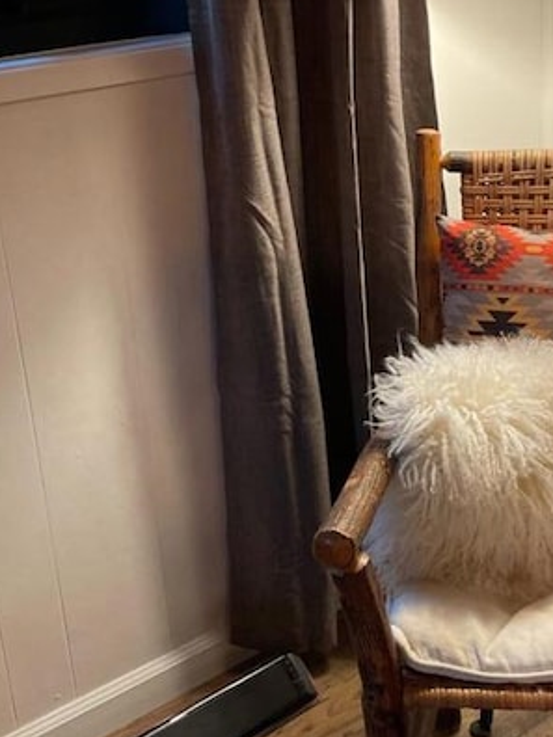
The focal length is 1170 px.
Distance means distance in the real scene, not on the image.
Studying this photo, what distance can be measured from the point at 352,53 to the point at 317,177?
21 cm

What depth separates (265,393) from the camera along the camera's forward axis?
6.10 ft

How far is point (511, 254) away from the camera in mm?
1591

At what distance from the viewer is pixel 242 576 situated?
6.59ft

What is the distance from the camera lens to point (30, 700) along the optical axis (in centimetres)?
192

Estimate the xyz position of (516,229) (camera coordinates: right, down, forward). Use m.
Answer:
(0.34, -0.20, 1.62)

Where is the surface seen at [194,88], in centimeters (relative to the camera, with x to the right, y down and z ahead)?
(-12, -42, 178)

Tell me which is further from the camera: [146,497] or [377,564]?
[146,497]

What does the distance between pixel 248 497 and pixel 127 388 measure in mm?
269

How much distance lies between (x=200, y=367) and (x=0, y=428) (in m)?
0.34

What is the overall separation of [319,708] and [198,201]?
34.2 inches

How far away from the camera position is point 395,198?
187 centimetres

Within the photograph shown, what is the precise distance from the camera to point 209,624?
6.87 ft

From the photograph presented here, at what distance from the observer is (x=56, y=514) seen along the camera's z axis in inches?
73.1

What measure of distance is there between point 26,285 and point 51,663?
0.62m

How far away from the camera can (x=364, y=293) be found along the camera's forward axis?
192 centimetres

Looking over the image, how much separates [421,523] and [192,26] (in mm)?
792

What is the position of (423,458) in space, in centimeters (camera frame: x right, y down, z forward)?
(18, 11, 144)

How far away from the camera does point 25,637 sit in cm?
188

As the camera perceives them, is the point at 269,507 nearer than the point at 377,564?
No

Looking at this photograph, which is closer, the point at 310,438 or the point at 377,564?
the point at 377,564
